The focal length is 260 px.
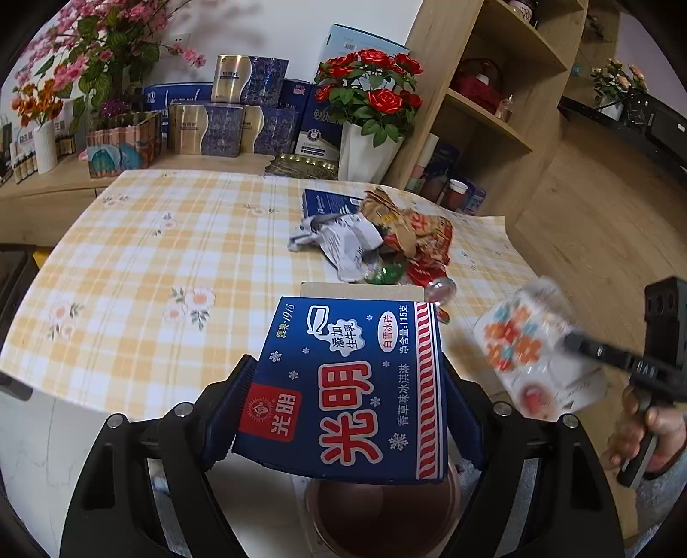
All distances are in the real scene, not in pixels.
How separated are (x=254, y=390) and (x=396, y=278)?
27.9 cm

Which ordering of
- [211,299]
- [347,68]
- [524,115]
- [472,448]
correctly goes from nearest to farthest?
[472,448] < [211,299] < [347,68] < [524,115]

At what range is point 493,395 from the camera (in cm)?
30.8

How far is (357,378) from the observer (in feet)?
0.317

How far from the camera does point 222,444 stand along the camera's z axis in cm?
6.8

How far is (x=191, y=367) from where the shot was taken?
0.746 ft

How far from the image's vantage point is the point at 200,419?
2.63 inches

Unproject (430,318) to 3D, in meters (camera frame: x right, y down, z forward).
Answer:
(0.040, 0.015, 0.116)

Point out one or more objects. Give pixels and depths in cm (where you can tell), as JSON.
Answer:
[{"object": "can", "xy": [440, 290], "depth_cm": 37.0}, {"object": "brown round bin", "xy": [378, 510]}, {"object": "blue ice-cream box", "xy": [352, 386], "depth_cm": 9.4}, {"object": "checked tablecloth", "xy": [171, 240], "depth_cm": 34.0}]

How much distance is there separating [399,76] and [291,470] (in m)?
0.678

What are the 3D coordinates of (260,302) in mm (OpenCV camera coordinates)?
(-100, 21, 315)

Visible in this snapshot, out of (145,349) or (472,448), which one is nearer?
(472,448)

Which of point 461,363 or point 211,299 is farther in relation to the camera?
point 461,363

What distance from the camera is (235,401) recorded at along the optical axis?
84 millimetres

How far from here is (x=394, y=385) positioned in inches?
3.65

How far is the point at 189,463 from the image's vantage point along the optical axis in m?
0.048

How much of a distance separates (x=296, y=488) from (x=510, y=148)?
3.560ft

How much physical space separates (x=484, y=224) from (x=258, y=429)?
95.3 centimetres
